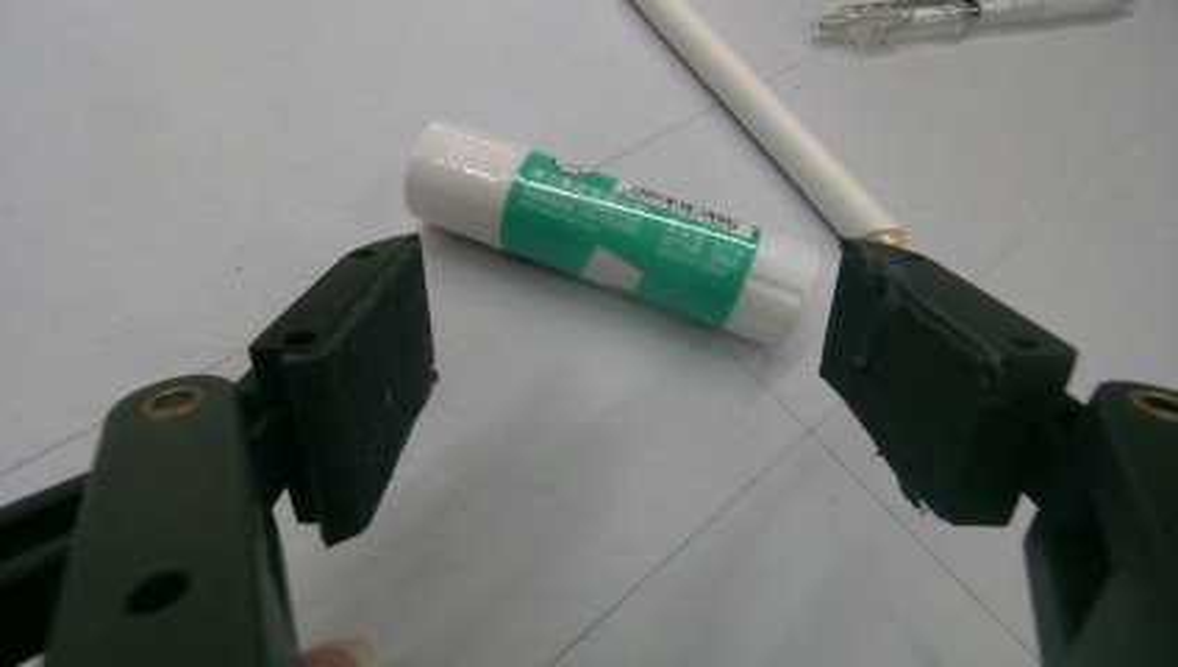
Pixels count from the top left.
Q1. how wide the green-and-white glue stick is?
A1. 24 mm

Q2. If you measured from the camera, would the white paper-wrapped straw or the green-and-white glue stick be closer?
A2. The green-and-white glue stick

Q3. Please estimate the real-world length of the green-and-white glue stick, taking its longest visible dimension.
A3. 95 mm

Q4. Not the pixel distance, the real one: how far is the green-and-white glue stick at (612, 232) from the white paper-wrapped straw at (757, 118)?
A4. 77 mm

